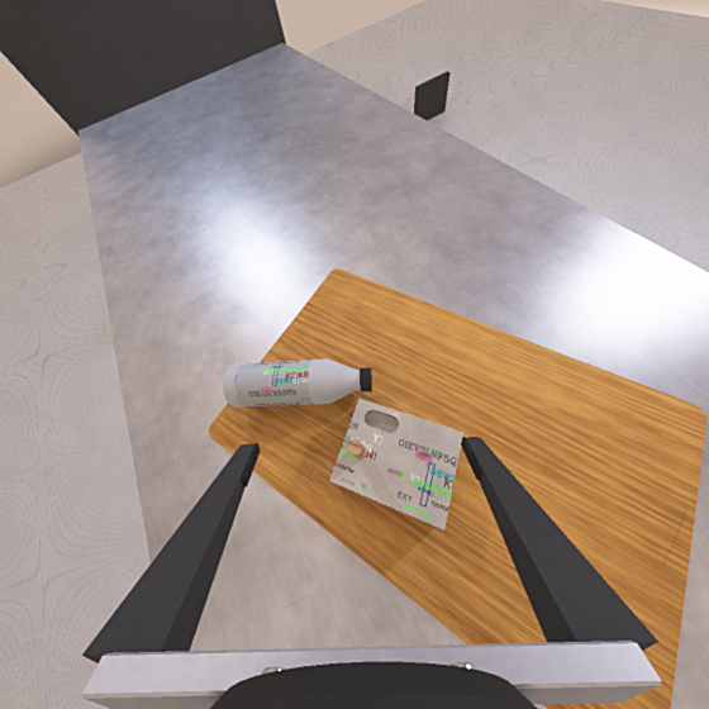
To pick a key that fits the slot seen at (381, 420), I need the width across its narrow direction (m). 0.020
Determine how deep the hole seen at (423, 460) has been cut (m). 0.004
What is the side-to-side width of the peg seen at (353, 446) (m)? 0.015
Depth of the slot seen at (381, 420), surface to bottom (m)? 0.010
